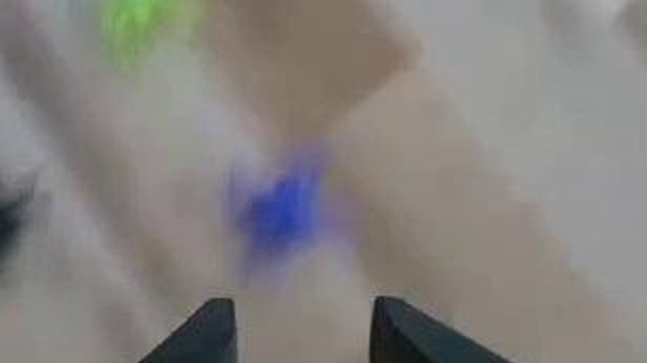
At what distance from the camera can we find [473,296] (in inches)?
6.55

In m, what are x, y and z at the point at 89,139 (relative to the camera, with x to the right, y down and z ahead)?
(-0.059, -0.011, 0.166)

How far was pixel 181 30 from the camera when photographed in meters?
0.172

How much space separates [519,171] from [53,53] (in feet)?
0.394

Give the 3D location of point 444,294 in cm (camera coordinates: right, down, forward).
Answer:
(2.8, 2.7, 16.6)

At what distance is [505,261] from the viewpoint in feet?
0.552

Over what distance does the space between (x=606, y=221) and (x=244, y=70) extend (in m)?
0.095

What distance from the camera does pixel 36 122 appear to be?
0.166 m

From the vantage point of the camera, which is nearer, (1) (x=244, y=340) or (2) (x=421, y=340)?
(2) (x=421, y=340)

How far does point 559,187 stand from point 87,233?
4.56 inches

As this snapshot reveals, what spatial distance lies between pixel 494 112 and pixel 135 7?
94 millimetres

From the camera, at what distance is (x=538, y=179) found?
17.2 cm

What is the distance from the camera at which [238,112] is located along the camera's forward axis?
170 millimetres

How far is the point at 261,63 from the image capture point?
6.76 inches

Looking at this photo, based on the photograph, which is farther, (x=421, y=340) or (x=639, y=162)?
(x=639, y=162)

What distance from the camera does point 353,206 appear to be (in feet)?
0.551

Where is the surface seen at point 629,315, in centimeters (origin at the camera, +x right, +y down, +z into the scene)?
(7.2, 3.2, 16.8)

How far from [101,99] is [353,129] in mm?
64

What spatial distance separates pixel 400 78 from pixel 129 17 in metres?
0.070

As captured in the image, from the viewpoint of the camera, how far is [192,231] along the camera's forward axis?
0.165 m

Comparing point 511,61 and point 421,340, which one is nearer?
point 421,340
